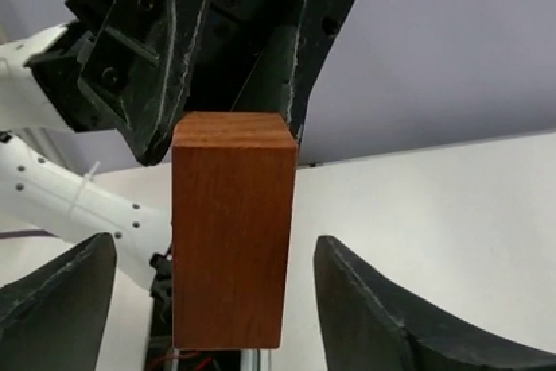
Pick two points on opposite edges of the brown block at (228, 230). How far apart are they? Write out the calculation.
Physical span ≈ 2.9 cm
Endpoints: (172, 230), (290, 230)
Apparent span = 290 - 172 = 118 px
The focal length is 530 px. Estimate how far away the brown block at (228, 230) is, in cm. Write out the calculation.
Depth = focal length * physical span / apparent span = 530 * 2.9 / 118 = 13.0 cm
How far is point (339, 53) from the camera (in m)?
0.689
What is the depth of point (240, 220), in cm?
13.0
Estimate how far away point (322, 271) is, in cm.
13.1
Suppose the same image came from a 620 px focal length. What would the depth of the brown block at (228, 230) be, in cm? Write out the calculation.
Depth = focal length * physical span / apparent span = 620 * 2.9 / 118 = 15.2 cm
